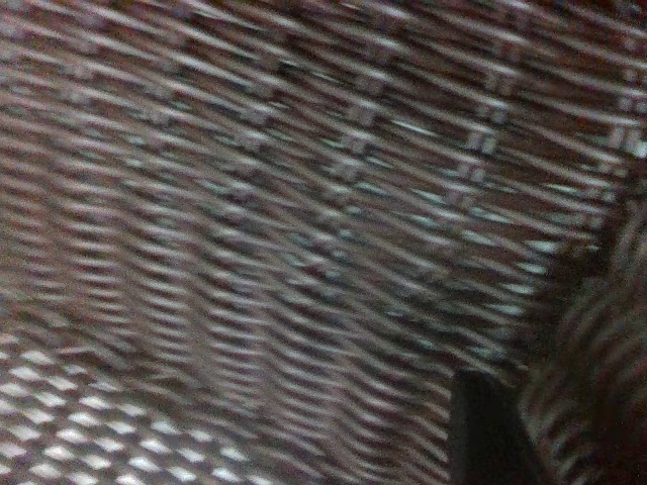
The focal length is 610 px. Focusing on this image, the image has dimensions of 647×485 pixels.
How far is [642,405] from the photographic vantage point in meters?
0.11

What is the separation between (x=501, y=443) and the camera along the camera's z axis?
0.313ft

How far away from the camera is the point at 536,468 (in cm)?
9.0

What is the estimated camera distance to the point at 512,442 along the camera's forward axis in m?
0.10
